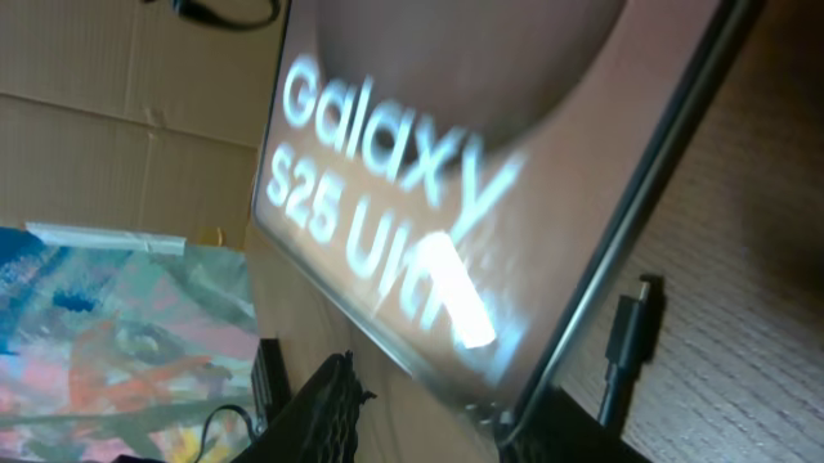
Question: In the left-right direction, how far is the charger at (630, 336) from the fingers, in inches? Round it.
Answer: I'd say 3 inches to the right.

